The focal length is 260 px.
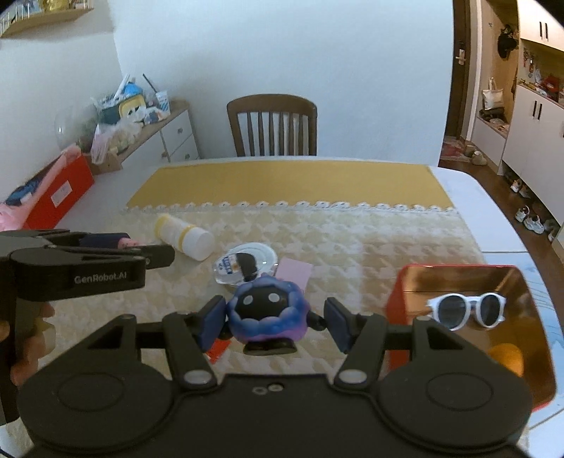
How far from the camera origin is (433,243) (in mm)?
351

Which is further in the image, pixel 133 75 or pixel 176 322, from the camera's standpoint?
pixel 133 75

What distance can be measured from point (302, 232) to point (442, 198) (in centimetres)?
28.8

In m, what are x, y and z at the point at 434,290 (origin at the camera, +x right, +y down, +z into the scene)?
(0.190, 0.059, 0.273)

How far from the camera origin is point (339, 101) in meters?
1.05

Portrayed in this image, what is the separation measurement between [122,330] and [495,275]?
14.24 inches

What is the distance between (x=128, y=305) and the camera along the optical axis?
12.62 inches

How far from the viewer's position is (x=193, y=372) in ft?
0.19

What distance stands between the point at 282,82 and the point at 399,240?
3.177 ft

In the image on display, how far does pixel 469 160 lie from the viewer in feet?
6.61

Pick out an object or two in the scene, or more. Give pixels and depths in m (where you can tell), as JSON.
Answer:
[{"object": "plain yellow band", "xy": [282, 183]}, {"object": "cream patterned cloth", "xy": [370, 243], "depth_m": 0.367}, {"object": "wooden chair", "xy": [271, 125], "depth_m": 1.122}, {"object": "low white cabinet", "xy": [169, 135], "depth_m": 0.976}, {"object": "red carton", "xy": [58, 192], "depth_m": 0.511}]

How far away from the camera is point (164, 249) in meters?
0.19

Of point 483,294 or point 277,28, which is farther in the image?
point 277,28

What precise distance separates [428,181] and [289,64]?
0.84 m

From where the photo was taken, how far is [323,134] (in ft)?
3.84

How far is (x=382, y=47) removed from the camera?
0.83m

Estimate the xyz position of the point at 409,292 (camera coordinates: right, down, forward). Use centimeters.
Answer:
(15.8, 6.2, 28.1)

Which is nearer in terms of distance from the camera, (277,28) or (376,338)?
(376,338)
